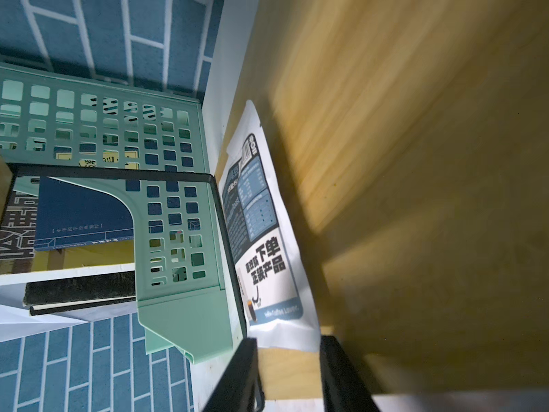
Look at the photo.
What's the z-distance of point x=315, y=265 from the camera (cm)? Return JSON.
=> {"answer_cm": 10}
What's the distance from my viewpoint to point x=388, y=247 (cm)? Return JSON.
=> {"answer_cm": 7}
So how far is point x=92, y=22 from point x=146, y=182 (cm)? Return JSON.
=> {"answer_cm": 17}
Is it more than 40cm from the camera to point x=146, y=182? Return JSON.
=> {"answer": false}
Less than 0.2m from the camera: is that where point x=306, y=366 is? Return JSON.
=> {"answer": true}
